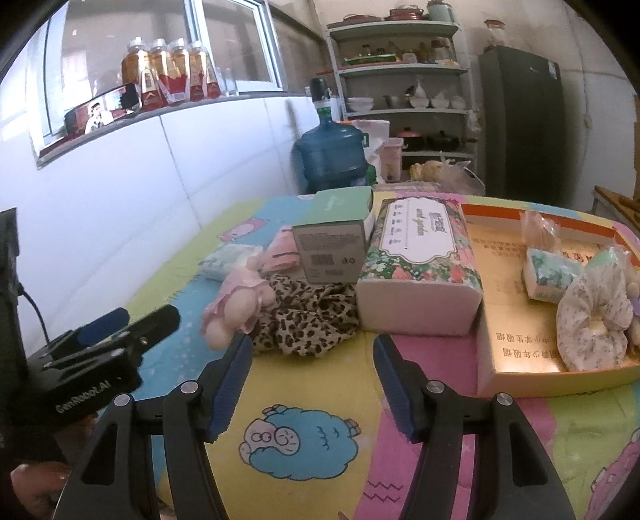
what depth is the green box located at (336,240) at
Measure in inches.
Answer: 8.1 in
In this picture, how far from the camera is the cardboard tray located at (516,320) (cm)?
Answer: 14.8 cm
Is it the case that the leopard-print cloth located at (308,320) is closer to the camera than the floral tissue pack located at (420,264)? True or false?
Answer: false
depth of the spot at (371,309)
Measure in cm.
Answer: 16.7 cm
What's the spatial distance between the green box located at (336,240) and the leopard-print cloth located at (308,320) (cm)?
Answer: 7.2 cm
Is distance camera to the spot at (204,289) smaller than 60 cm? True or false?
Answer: true
